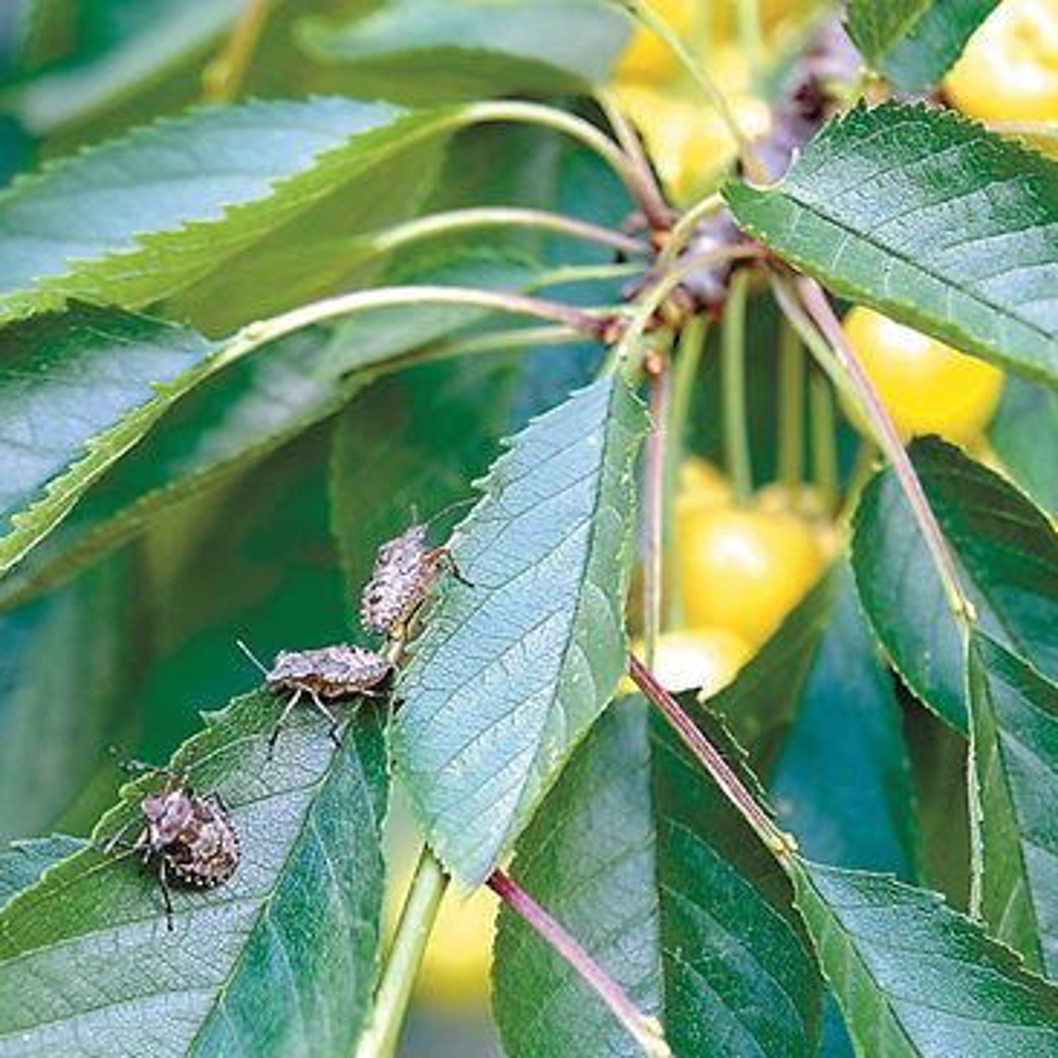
The range from the camera to the green leaf @ [157, 203] is 45.2 centimetres.
The depth at the cherry stem @ [888, 446] is 41.0 centimetres.
From the lens, the brown marmorated stink bug @ [183, 836] is about 35.4 centimetres away.
Seen from the camera, the surface at [414, 721] lies at a depth of 35.5 centimetres.
The green leaf @ [157, 203] and the brown marmorated stink bug @ [183, 836] are 12.1 centimetres apart.
Along the camera's viewing axis, the surface at [932, 984] is 36.2 centimetres out.
The segment joining the cherry stem @ [888, 446] and the surface at [732, 591] has a length of 7.0 centimetres.
